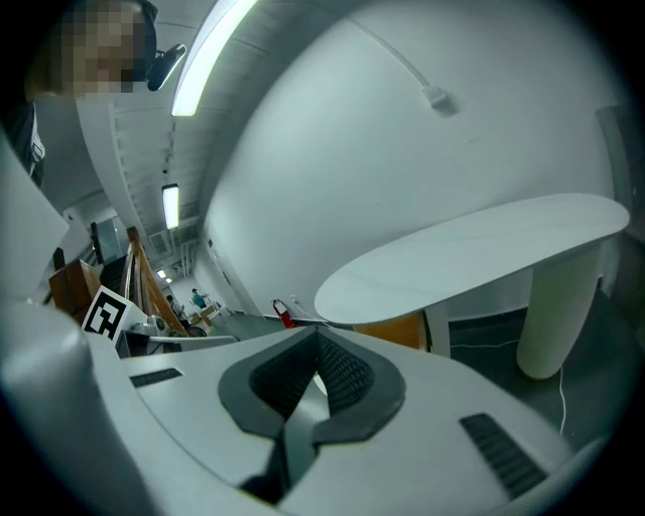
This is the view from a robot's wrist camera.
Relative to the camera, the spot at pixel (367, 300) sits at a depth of 40.3cm.
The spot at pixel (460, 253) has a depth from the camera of 35.5cm.
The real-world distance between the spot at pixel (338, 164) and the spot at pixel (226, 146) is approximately 139.6cm.
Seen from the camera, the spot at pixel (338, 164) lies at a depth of 81.2cm.
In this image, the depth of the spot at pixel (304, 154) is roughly 89.2cm.
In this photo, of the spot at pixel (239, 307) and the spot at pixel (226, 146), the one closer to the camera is the spot at pixel (226, 146).
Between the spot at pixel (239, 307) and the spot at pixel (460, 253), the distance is 394.4cm.
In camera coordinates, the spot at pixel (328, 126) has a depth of 73.6cm.
